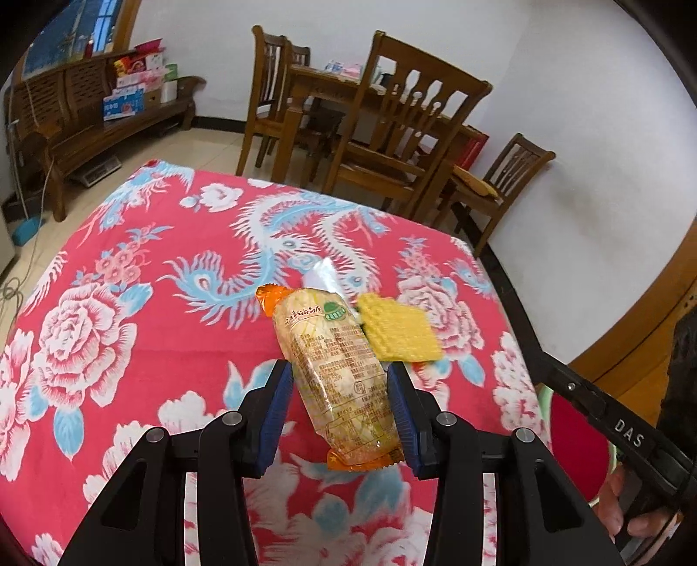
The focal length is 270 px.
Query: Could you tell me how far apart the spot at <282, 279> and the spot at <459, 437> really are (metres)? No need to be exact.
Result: 0.21
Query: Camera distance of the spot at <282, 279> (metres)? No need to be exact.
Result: 0.25
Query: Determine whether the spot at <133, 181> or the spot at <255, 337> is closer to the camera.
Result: spot at <255, 337>
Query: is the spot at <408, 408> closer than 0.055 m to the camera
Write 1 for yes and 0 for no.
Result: 0
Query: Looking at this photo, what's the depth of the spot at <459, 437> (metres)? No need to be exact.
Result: 0.07
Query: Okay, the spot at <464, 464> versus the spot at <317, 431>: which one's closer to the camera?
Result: spot at <464, 464>
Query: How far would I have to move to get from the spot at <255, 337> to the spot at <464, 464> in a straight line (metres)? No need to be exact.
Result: 0.17
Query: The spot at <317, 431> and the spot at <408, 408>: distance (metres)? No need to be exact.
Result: 0.05
